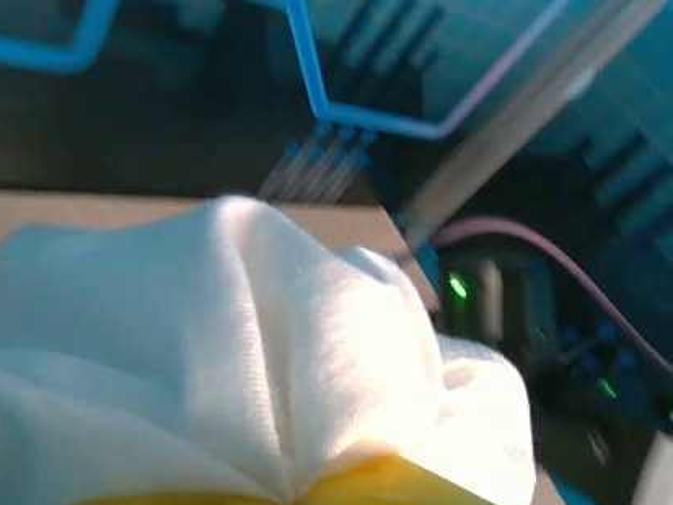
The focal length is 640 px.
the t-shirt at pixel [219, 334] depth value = 0.077 m.
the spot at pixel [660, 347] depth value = 0.722 m.
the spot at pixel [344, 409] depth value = 0.075 m.
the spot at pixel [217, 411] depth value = 0.073 m.
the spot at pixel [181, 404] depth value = 0.074 m.
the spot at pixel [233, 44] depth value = 0.545 m.
